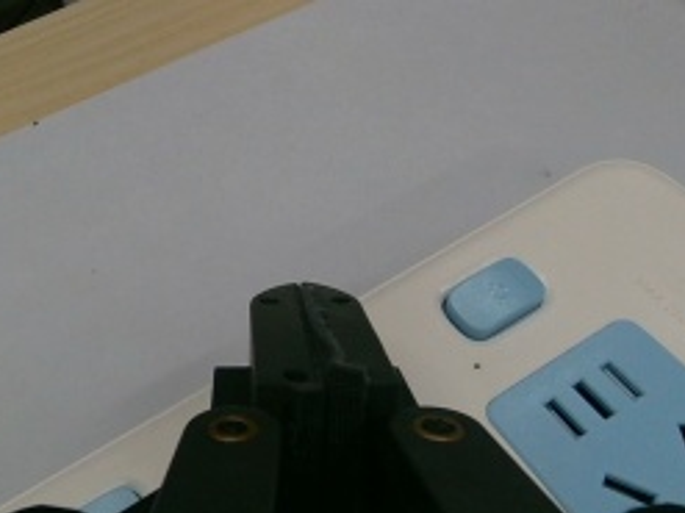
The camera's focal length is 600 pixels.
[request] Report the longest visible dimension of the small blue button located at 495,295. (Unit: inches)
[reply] 0.7 in.
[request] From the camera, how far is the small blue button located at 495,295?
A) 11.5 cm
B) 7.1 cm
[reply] A
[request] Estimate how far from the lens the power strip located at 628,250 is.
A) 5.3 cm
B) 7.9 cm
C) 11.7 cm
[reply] C
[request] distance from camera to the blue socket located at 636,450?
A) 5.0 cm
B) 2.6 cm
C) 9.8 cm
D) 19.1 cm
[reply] C
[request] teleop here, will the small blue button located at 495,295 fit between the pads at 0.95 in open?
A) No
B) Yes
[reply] B
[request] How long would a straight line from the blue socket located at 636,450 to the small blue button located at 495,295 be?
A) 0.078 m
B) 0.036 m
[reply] B
